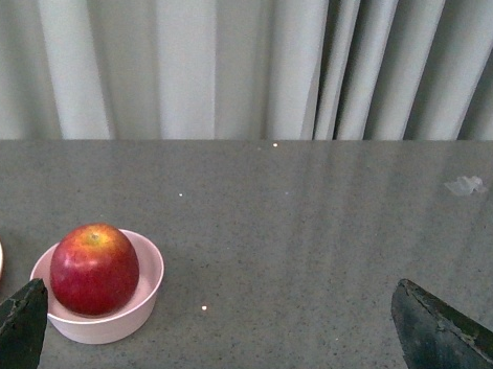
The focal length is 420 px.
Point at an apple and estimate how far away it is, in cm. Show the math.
Position in the image: (95, 262)
Endpoints: (50, 269), (138, 269)
Size in the image = 138 - 50 = 88 px
Physical size: about 7.6 cm
Depth = focal length * physical size / size in the image = 420 * 7.6 / 88 = 36.3 cm
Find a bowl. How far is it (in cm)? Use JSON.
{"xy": [107, 328], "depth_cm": 35.2}
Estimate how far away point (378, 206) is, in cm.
54.5
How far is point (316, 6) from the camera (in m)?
0.567
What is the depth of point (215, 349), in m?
0.361
